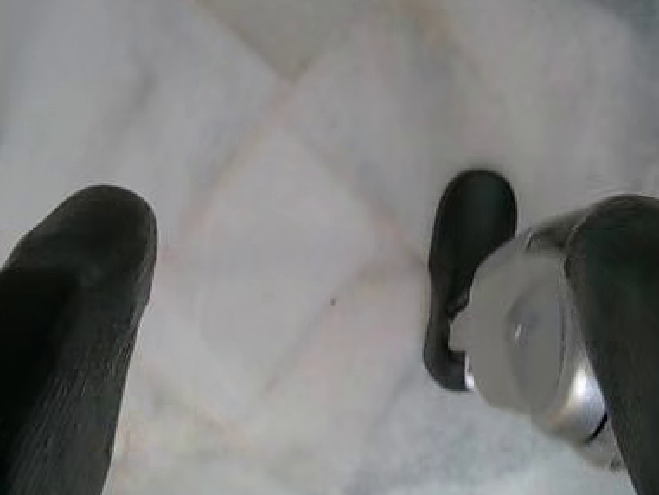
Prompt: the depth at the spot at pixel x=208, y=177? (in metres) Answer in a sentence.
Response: The spot at pixel x=208, y=177 appears at a camera distance of 0.612 metres.

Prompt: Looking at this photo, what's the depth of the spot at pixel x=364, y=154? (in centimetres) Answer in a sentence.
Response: The spot at pixel x=364, y=154 has a depth from the camera of 60.4 centimetres.

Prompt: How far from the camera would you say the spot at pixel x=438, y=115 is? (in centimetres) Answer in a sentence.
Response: From the lens, the spot at pixel x=438, y=115 is about 59.7 centimetres away.

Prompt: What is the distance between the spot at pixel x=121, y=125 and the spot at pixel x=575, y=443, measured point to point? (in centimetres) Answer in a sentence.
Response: The spot at pixel x=121, y=125 and the spot at pixel x=575, y=443 sit about 46.2 centimetres from each other.

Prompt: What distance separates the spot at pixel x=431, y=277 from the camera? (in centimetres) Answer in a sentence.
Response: In camera coordinates, the spot at pixel x=431, y=277 has a depth of 61.9 centimetres.

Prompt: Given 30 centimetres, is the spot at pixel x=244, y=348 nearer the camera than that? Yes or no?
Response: no

